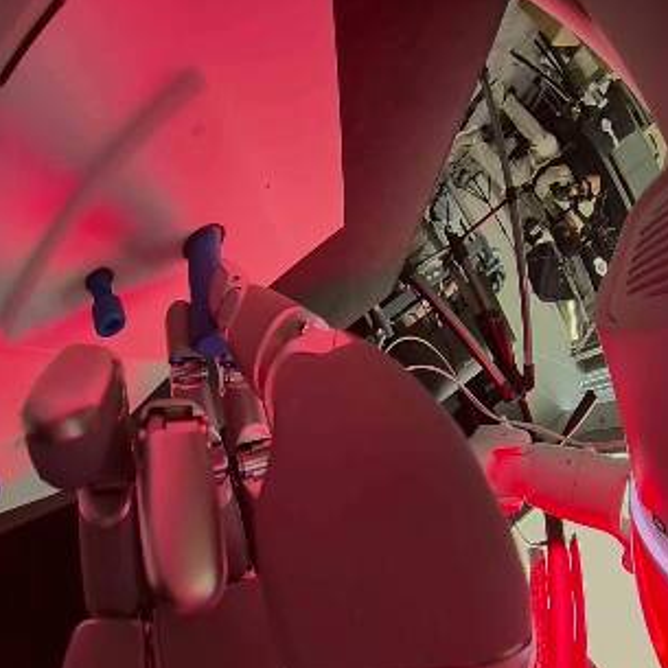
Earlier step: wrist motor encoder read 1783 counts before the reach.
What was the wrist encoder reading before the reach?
1783 counts
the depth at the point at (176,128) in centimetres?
8.2 cm
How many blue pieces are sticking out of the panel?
Two
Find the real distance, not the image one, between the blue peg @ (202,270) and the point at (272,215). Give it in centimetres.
5.9 cm
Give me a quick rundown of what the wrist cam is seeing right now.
A metallic robot hand is reaching up to a pale panel lit in red, with its fingers at one of the parts sticking out of it. Off to the right there's a cluttered workspace with cables, dark poles and assorted equipment. Part of another robot arm or body shows along the right edge.
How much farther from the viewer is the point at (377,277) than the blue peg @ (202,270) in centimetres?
34.6 cm
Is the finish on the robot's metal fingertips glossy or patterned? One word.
Glossy
